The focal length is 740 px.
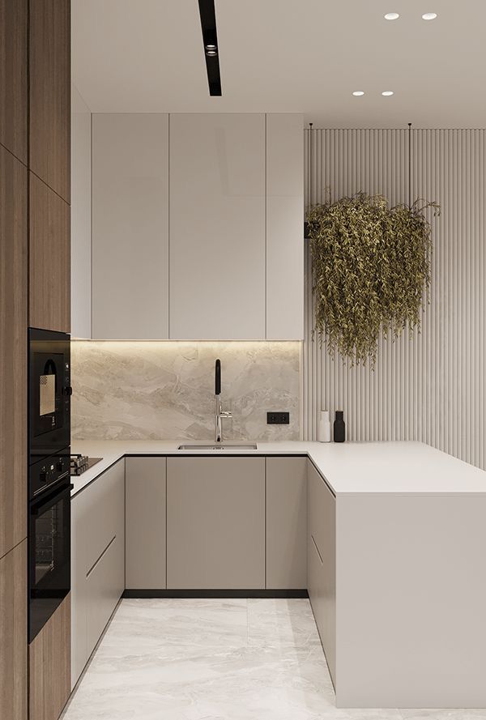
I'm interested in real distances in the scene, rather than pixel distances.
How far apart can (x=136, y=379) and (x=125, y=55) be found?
6.25 feet

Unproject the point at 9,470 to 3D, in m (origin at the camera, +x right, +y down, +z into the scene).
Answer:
(-0.63, 0.30, 1.99)

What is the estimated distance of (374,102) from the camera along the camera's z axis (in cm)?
397

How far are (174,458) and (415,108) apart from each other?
92.1 inches

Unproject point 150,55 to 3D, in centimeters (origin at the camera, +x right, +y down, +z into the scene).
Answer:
(-42, -138, 335)

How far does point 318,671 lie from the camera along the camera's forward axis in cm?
312

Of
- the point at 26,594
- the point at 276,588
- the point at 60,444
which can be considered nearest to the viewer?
the point at 26,594

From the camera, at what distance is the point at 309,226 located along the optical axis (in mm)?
4379

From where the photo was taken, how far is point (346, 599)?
9.08 feet

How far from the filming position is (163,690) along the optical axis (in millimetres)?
2959

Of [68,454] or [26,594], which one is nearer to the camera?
[26,594]

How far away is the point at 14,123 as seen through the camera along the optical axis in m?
2.05

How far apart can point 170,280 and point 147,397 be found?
0.77 meters

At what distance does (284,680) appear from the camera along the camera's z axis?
3.03 meters

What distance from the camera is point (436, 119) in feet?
14.1

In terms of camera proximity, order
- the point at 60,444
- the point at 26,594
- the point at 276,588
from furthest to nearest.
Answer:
the point at 276,588
the point at 60,444
the point at 26,594

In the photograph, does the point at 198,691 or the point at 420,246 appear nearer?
the point at 198,691

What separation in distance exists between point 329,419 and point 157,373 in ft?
3.54

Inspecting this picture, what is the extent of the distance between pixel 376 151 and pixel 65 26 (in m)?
2.35

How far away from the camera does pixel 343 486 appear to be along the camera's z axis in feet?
9.48

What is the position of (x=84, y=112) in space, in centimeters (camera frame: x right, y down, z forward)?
(-86, -134, 400)

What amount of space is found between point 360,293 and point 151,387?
1.38m
